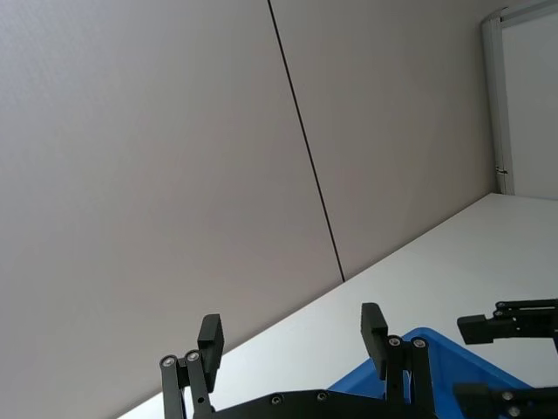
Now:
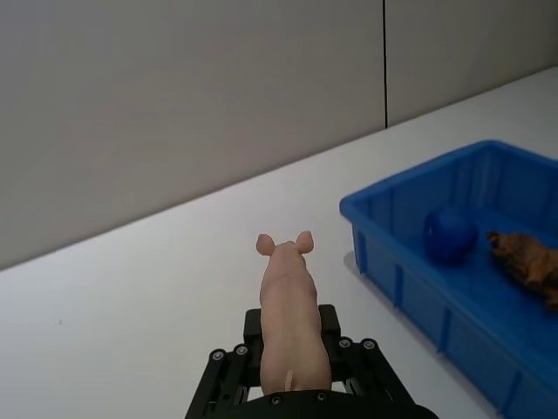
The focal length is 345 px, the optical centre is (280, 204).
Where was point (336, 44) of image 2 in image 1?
[282, 225]
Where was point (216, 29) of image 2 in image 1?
[170, 238]
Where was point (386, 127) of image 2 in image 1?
[344, 280]
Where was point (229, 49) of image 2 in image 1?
[184, 251]
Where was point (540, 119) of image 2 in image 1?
[478, 262]
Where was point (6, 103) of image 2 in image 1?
out of view
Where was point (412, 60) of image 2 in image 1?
[355, 220]
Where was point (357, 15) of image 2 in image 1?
[297, 198]
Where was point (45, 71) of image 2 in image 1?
[10, 308]
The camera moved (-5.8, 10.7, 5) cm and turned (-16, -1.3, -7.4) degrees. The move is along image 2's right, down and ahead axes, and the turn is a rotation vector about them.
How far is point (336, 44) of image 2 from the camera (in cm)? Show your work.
In image 1: (282, 225)
Lens distortion: small
Corrected for the turn = (282, 225) rotated by (16, 1.3, 7.4) degrees = (294, 128)
Parallax in y = 128 - 44 = 84 px
Pixels from centre = 128 - 204 = -76 px
Depth = (focal length * move down - pixels from centre * move ahead) / parallax = (345 * 10.7 - (-76) * 5) / 84 = (3691.5 - (-380)) / 84 = 4071.5 / 84 = 48.5 cm
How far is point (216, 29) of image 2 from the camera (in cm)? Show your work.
In image 1: (170, 238)
Lens distortion: small
Corrected for the turn = (170, 238) rotated by (16, 1.3, 7.4) degrees = (180, 127)
Parallax in y = 127 - 29 = 98 px
Pixels from centre = 127 - 204 = -77 px
Depth = (focal length * move down - pixels from centre * move ahead) / parallax = (345 * 10.7 - (-77) * 5) / 98 = (3691.5 - (-385)) / 98 = 4076.5 / 98 = 41.6 cm
